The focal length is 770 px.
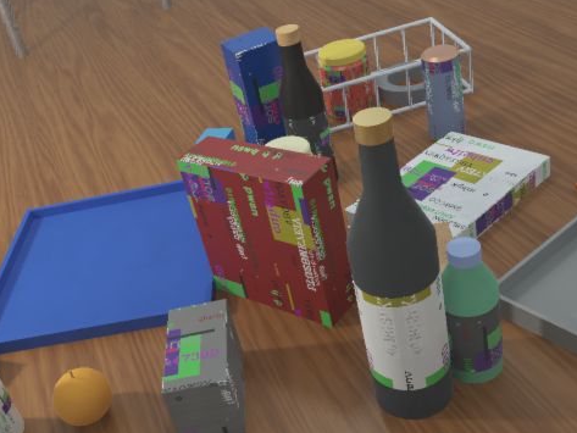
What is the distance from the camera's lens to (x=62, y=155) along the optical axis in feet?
4.48

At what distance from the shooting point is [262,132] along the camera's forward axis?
3.762 ft

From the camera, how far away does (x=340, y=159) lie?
1159 mm

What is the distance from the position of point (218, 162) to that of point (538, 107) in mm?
574

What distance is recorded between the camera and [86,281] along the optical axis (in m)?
1.02

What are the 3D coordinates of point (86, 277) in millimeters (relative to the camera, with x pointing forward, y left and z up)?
(1027, 271, -82)

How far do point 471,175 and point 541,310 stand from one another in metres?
0.25

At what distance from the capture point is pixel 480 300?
695 mm

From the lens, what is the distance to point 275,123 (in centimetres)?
114.9

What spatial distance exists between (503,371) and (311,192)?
255 mm

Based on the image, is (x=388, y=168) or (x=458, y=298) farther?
(x=458, y=298)

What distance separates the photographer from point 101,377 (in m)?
0.80

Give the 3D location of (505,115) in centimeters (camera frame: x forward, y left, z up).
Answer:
(116.9, -32.6, 15.2)

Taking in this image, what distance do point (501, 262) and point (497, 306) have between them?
188 mm

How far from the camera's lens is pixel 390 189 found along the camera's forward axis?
2.015 ft
